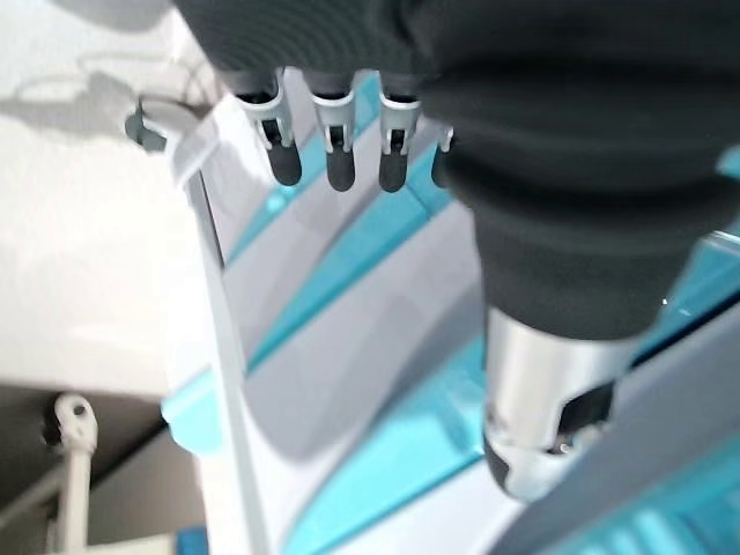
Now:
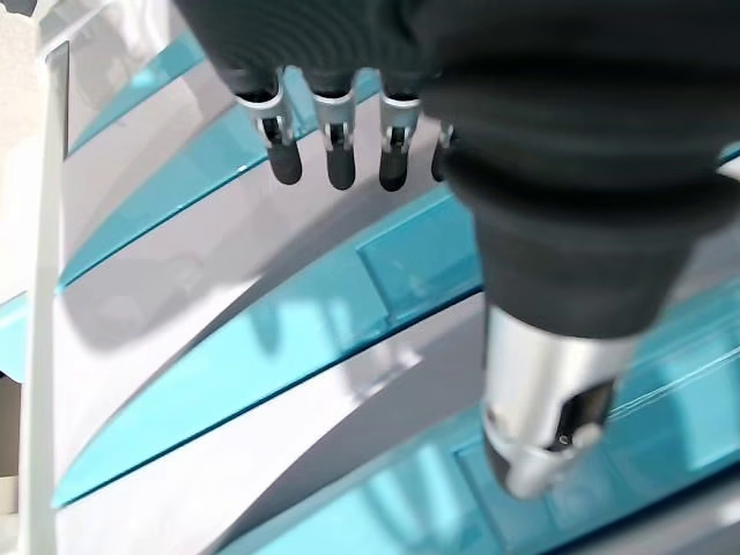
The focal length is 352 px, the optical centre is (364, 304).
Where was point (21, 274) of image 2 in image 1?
[209, 374]
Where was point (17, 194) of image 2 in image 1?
[188, 305]
